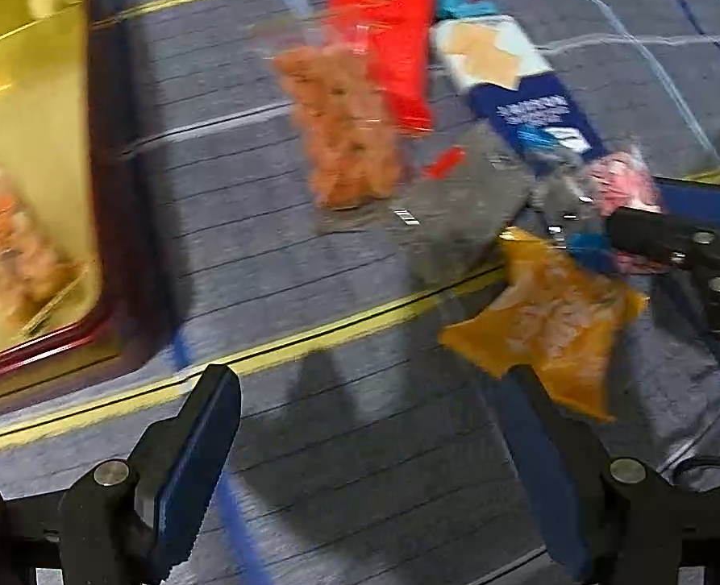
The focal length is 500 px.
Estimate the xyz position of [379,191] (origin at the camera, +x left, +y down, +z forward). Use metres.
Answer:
(-0.008, -0.040, 0.194)

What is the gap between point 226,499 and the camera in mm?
157

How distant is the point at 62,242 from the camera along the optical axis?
187 millimetres

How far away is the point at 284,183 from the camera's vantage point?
20.4 centimetres

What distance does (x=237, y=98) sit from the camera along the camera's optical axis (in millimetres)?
218

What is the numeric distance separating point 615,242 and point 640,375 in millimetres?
59

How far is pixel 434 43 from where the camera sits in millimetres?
231

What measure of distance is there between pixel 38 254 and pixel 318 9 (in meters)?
0.196

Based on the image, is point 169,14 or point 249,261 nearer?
point 249,261

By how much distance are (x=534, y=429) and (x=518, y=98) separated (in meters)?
0.175

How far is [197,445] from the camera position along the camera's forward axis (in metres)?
0.088

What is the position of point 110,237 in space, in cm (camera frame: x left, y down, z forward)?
(8.2, -1.7, 14.9)

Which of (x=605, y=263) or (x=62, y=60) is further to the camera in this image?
(x=62, y=60)

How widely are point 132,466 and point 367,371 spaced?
0.355 feet

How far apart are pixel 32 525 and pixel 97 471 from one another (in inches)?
0.68

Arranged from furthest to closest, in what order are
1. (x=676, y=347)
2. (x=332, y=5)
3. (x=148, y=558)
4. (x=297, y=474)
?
(x=332, y=5)
(x=676, y=347)
(x=297, y=474)
(x=148, y=558)

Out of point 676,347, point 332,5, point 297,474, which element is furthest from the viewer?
point 332,5

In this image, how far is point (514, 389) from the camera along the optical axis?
10.4 cm

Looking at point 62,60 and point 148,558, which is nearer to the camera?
point 148,558

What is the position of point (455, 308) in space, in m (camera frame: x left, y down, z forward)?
(-0.037, 0.006, 0.191)

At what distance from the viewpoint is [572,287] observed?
16.6 cm

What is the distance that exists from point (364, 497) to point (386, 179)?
0.121 meters

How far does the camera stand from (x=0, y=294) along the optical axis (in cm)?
15.6
